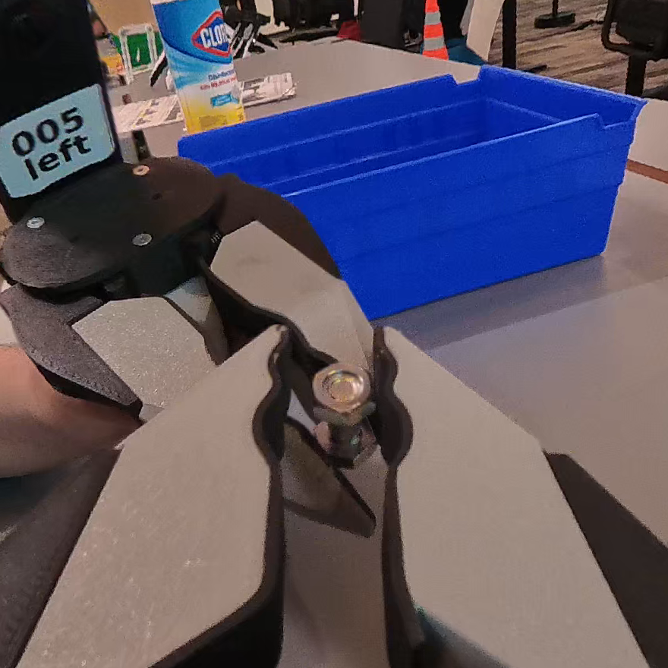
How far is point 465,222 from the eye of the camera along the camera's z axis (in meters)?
0.40

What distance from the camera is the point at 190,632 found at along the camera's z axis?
2.55 inches

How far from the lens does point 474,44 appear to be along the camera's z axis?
13.417 feet

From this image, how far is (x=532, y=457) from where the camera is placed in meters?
0.09
